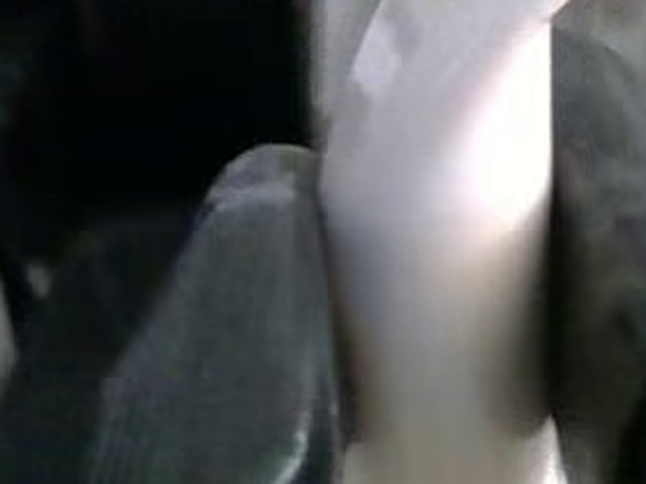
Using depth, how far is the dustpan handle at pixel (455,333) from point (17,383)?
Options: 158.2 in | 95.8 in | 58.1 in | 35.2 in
35.2 in
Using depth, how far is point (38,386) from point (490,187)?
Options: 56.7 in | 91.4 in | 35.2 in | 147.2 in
35.2 in
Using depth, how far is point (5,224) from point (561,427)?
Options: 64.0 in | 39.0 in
39.0 in
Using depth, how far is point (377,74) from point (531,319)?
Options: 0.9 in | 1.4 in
0.9 in
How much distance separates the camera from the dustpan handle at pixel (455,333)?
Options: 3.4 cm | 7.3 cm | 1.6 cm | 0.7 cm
7.3 cm
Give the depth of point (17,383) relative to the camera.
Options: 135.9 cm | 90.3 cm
90.3 cm
